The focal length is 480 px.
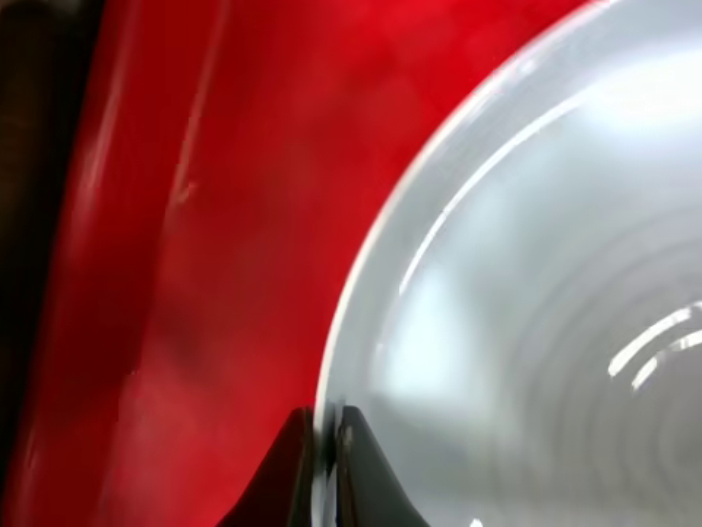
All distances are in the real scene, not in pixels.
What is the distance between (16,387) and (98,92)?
0.067 metres

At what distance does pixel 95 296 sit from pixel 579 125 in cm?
10.0

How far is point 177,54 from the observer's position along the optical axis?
91 millimetres

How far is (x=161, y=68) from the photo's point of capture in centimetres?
9.0

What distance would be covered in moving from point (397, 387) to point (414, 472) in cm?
1.8

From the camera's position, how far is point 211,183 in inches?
3.88

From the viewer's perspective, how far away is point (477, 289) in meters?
0.096

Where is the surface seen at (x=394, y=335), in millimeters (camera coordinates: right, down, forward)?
(9, 15, 96)

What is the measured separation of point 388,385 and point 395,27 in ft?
0.238

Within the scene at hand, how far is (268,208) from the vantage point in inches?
3.94

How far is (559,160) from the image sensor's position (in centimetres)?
9.2

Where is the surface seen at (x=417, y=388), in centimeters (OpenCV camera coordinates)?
(1.3, 2.5, 9.7)

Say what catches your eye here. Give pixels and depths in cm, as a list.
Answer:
- plate (563,292): 9.6 cm
- red tray (198,264): 10.1 cm

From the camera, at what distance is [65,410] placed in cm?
9.6

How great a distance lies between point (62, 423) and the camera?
0.096 m
